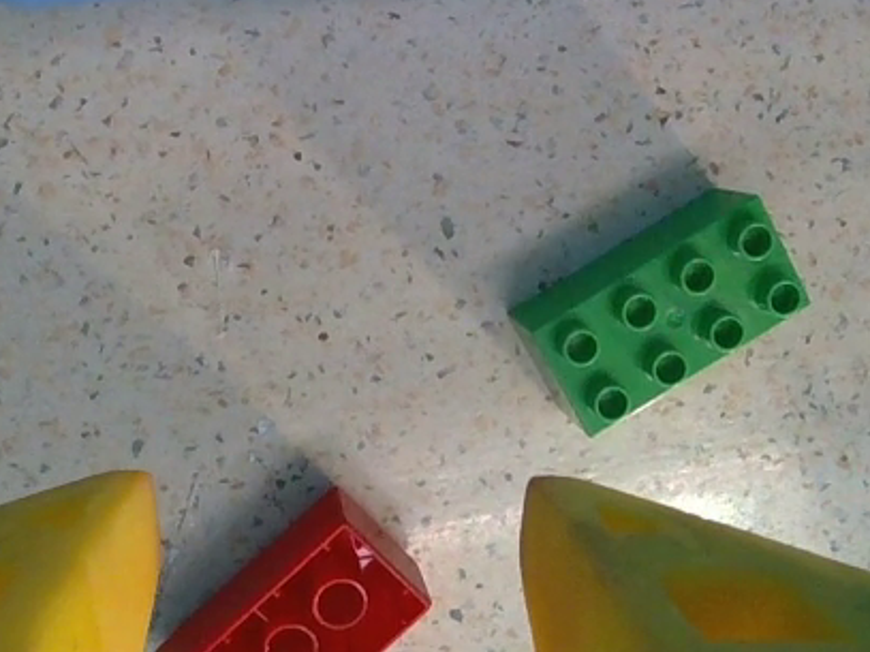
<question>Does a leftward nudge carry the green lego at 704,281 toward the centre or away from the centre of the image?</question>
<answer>toward the centre</answer>
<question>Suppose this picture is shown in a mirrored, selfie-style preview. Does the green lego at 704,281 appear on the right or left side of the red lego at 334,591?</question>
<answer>left</answer>
